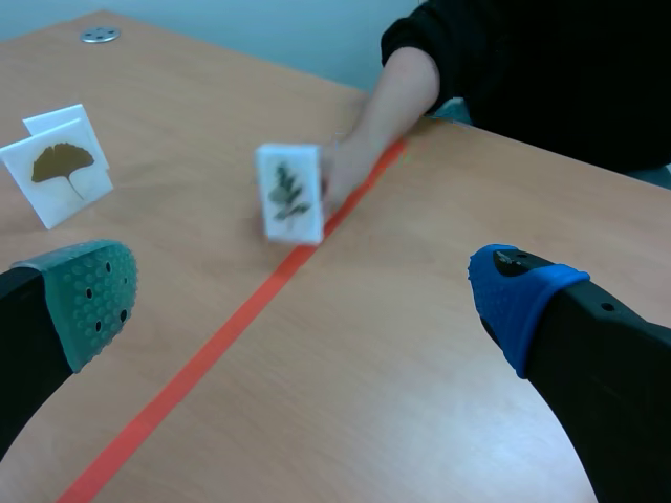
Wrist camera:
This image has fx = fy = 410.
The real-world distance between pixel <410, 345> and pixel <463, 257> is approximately 12.9 cm.
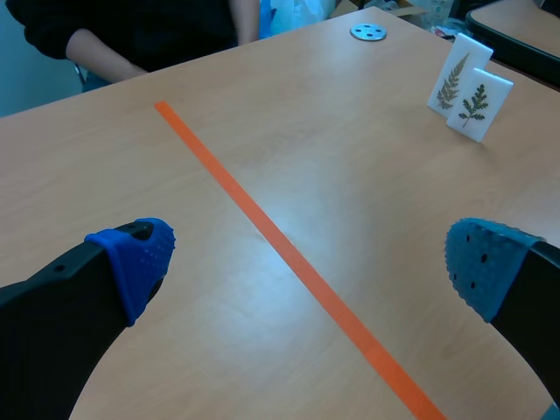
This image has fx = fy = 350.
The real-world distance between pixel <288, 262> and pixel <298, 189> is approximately 10.9 cm.
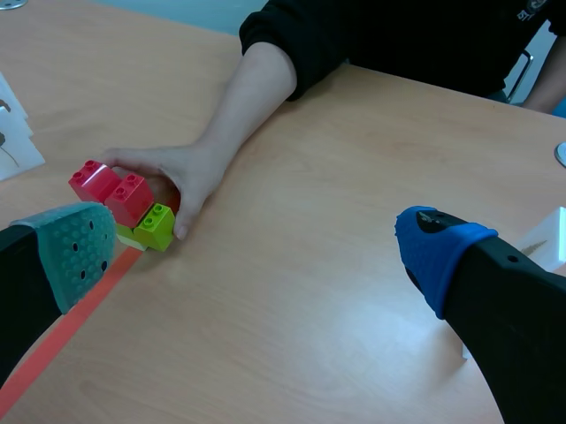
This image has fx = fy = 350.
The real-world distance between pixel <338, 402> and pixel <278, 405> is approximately 5.1 cm.
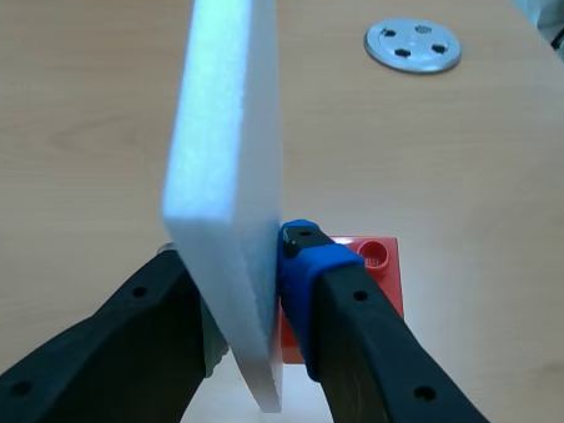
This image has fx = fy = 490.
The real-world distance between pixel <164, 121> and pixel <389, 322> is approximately 26.9 cm.
